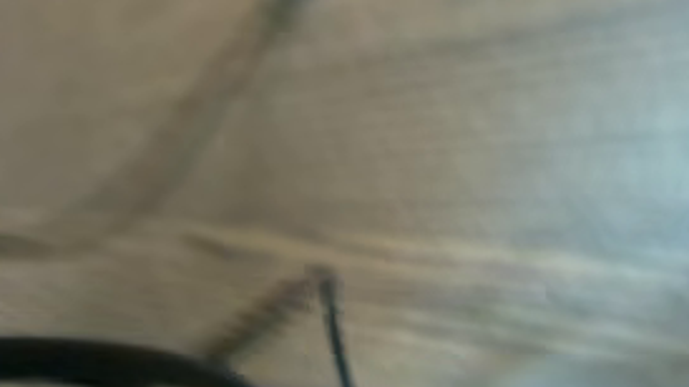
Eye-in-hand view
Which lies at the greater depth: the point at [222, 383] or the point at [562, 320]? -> The point at [222, 383].
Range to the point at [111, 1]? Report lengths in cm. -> 46.4 cm.
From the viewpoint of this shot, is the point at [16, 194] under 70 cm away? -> Yes.
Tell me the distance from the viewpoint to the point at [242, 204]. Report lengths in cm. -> 41.5 cm.
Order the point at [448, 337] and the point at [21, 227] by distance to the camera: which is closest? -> The point at [448, 337].
